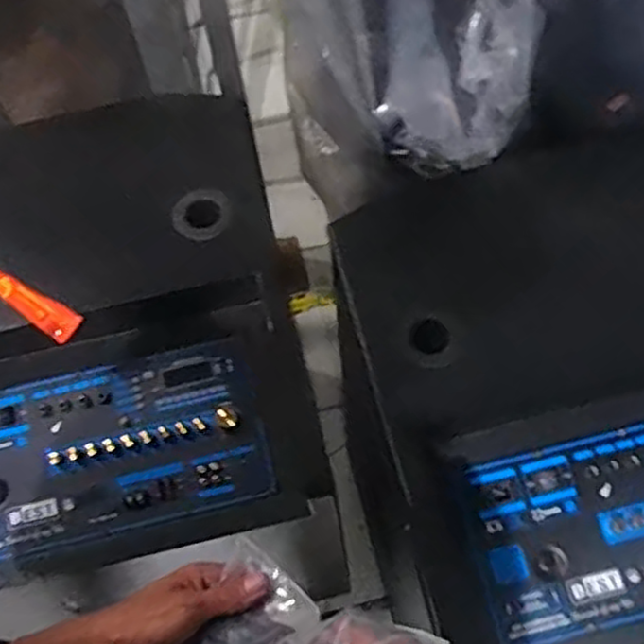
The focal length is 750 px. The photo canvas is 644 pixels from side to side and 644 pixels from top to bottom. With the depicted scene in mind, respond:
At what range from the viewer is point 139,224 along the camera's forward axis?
2.974ft

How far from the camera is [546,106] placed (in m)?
0.862

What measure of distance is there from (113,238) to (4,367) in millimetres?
196

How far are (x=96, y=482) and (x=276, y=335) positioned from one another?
248 mm

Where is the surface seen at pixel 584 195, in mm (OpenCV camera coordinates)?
(308, -148, 892)

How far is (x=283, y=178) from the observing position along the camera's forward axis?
1.723m

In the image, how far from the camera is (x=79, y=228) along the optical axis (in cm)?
88.4

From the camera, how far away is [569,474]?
76.4 cm

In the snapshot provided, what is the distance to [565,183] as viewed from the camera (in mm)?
891

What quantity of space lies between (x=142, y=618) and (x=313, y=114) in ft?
3.374

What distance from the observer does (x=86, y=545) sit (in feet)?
2.564

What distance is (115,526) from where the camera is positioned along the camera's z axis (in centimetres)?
78.8

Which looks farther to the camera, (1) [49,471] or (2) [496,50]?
(2) [496,50]

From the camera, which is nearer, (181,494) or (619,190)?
(181,494)

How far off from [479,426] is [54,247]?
20.44 inches

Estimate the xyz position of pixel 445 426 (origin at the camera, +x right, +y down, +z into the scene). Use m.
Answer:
(0.129, 0.110, 0.780)

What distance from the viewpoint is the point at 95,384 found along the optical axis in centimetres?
82.8

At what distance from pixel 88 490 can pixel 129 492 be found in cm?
4.3

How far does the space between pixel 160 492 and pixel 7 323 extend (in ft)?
0.783

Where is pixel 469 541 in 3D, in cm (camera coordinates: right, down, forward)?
(14.9, 22.2, 74.9)

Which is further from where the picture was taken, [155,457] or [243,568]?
[155,457]

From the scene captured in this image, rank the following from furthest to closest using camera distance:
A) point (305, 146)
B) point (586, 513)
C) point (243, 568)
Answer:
point (305, 146) > point (586, 513) > point (243, 568)

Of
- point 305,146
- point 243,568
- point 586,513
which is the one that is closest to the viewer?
point 243,568
